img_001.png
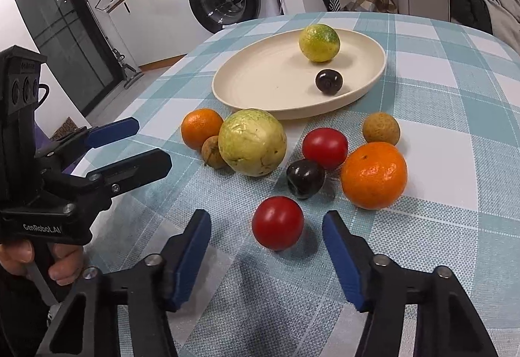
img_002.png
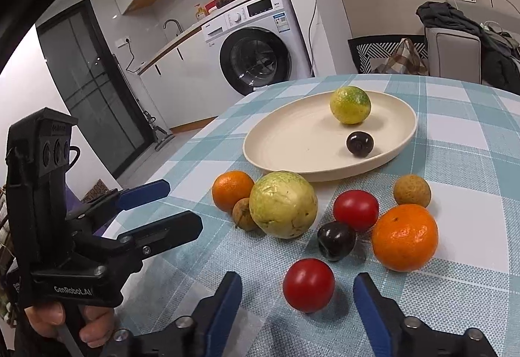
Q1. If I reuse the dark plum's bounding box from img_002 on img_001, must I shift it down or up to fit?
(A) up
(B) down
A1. A

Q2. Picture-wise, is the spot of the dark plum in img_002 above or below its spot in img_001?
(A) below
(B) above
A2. A

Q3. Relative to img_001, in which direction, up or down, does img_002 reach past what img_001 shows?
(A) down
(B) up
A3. B

